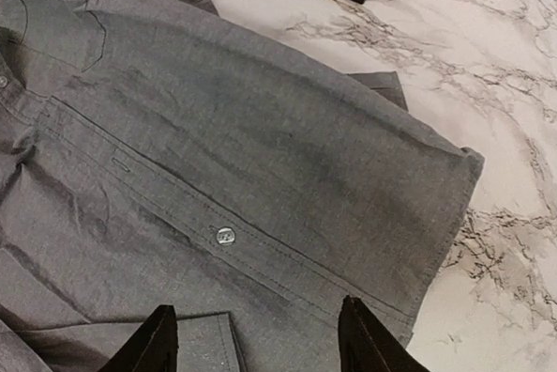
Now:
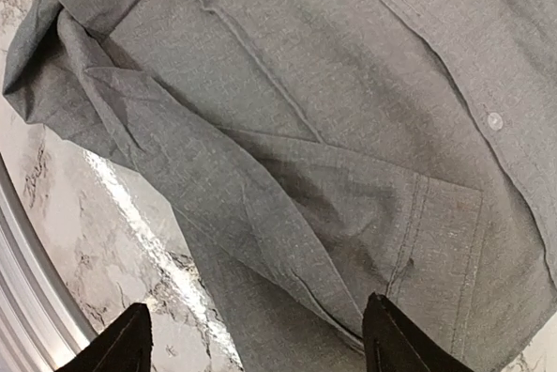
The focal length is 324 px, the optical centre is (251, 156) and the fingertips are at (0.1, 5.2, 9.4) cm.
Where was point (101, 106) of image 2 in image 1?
out of view
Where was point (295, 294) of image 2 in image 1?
out of view
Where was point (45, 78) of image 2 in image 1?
out of view
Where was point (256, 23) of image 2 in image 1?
[29, 245]
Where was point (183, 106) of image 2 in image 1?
[11, 329]
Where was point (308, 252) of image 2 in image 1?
out of view
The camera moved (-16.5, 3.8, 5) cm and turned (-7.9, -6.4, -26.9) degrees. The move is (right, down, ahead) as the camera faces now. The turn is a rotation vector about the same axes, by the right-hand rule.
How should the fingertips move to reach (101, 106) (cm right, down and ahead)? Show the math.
In image 1: out of view, so can't triangulate
Depth: about 16.0 cm
Right of the camera: about -8.0 cm
Down from the camera: about -2.7 cm
Offset = (right, down, depth) - fingertips = (-8.0, -2.7, 16.0) - (0.1, 5.2, 9.4) = (-8.1, -7.9, 6.6) cm
Between the fingers? no
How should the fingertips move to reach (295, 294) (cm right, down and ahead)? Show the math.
In image 1: out of view, so can't triangulate
Depth: about 14.7 cm
Right of the camera: about 2.1 cm
Down from the camera: about 6.7 cm
Offset = (right, down, depth) - fingertips = (2.1, 6.7, 14.7) - (0.1, 5.2, 9.4) = (2.0, 1.5, 5.3) cm
Between the fingers? no
